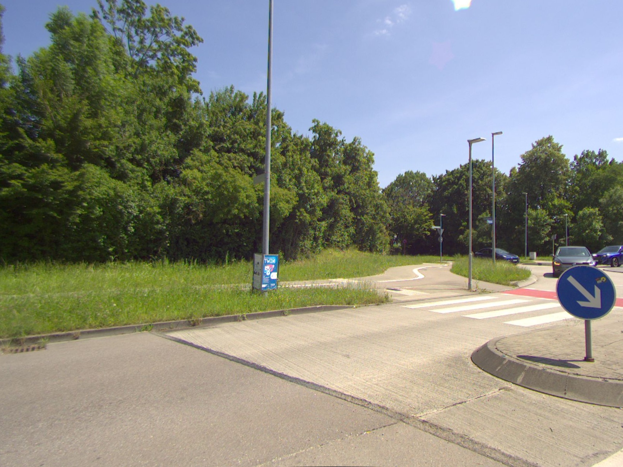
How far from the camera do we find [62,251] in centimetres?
1601

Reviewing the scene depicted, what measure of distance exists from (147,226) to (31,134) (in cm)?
528

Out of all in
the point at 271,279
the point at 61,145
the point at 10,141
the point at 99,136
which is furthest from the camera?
the point at 99,136

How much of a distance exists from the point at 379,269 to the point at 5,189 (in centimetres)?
1575

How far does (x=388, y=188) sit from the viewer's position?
7188 cm

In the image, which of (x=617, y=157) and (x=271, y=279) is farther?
(x=617, y=157)

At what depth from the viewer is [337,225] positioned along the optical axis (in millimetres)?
25853

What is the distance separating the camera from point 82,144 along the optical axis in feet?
49.1

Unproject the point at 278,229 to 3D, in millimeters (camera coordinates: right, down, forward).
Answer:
(-1855, -231, 21846)

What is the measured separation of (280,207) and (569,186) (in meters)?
56.6

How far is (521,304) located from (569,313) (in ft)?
18.1

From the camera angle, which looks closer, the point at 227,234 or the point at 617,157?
the point at 227,234

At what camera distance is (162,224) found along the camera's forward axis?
17650mm

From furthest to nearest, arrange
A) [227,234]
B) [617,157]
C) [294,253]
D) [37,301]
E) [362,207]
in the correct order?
1. [617,157]
2. [362,207]
3. [294,253]
4. [227,234]
5. [37,301]

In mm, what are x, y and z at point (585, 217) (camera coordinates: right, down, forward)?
(37490, -2104, 50130)

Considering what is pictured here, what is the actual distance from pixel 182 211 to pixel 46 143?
229 inches

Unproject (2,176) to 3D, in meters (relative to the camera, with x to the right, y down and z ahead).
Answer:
(-10.63, -1.89, 13.99)

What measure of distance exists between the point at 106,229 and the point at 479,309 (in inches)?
589

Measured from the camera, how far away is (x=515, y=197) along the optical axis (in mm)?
58396

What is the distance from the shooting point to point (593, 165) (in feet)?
187

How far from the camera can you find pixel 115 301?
8.42 metres

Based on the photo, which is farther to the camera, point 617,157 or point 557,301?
point 617,157

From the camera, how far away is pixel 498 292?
11.6m
